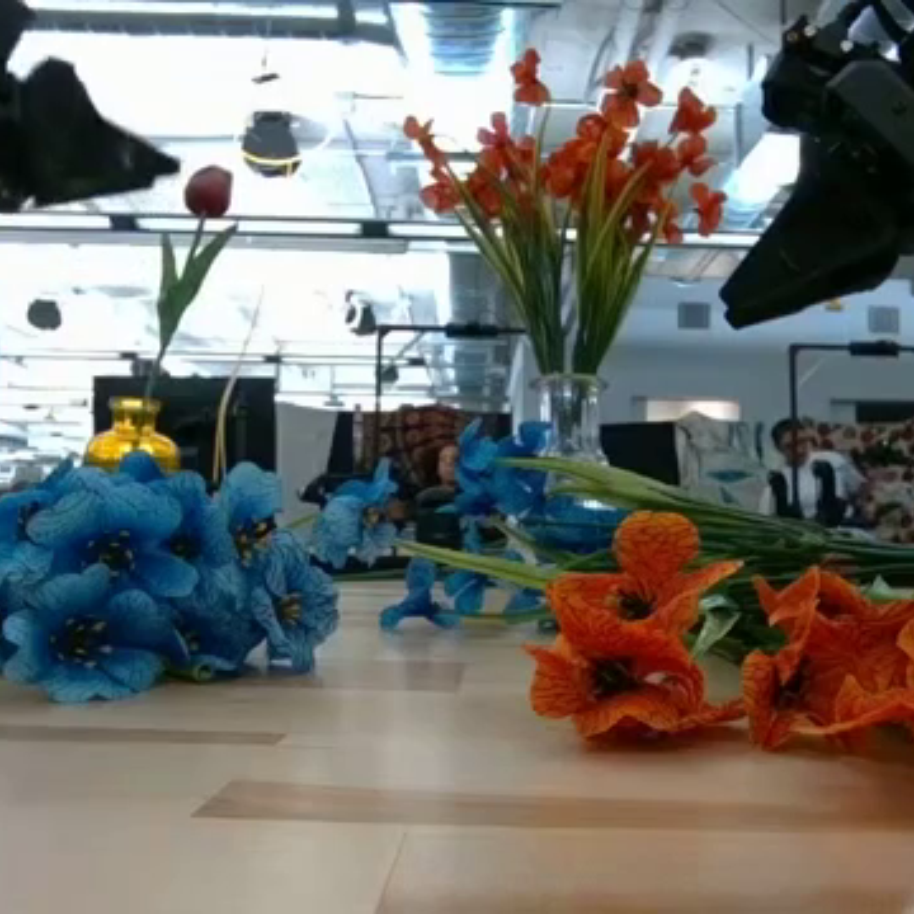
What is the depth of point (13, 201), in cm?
55.7
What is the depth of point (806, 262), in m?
0.376
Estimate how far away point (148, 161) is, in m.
0.524
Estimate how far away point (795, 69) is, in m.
0.396
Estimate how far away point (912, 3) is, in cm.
39.4
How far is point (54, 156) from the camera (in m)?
0.440
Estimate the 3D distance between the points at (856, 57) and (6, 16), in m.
0.461
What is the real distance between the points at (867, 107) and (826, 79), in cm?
2.1
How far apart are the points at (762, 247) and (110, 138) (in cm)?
39.0
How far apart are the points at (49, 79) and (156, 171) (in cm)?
9.7
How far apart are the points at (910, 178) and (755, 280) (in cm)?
8.5
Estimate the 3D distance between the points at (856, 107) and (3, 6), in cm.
46.7
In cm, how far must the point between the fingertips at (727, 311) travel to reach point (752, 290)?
3.5
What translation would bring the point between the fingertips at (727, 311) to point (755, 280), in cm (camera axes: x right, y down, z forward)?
0.3, -0.8, -3.6
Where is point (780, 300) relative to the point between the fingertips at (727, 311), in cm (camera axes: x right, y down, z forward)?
3.3, -0.9, 1.8
